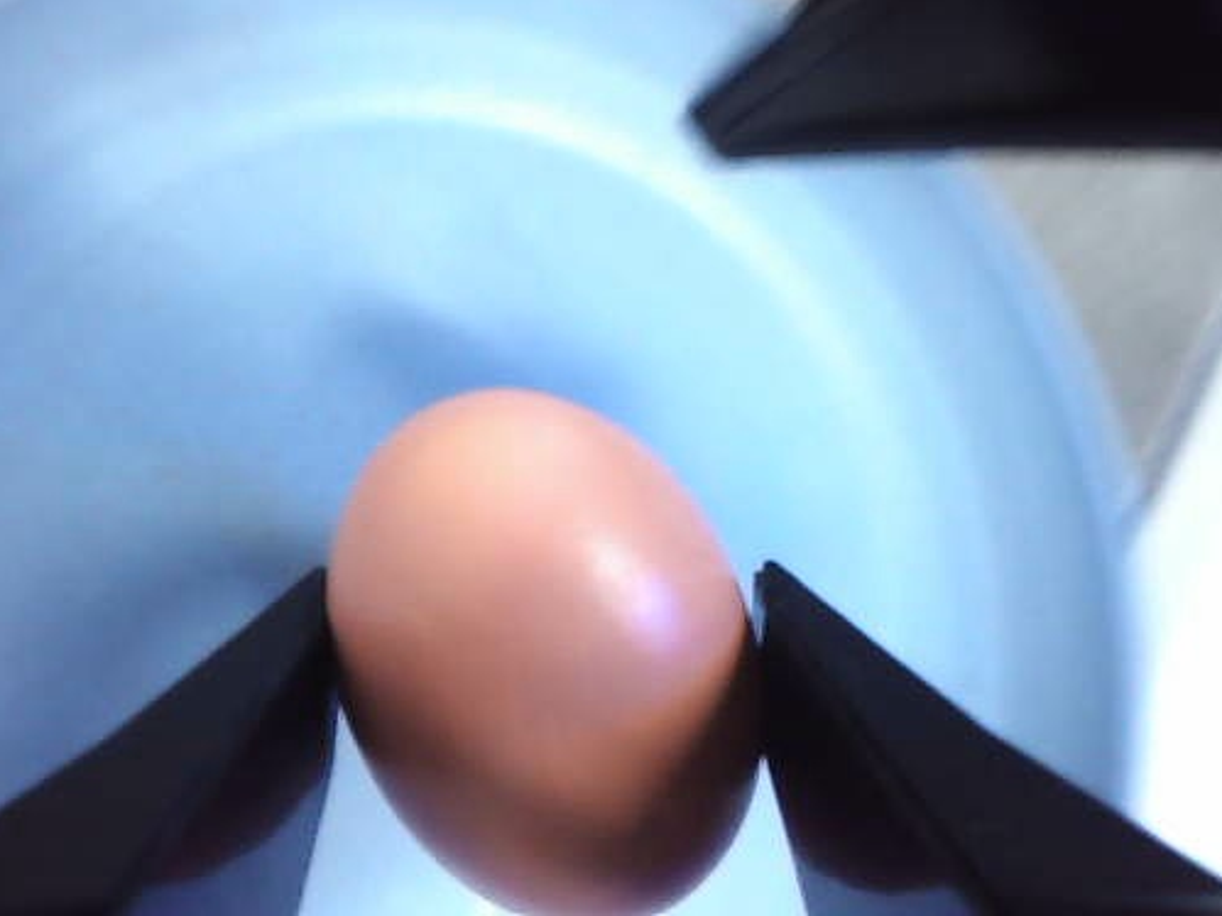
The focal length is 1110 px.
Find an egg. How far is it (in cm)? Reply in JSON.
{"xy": [547, 647], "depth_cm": 9.9}
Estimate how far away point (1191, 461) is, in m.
0.282
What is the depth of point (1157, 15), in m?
0.136
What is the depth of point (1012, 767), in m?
0.083
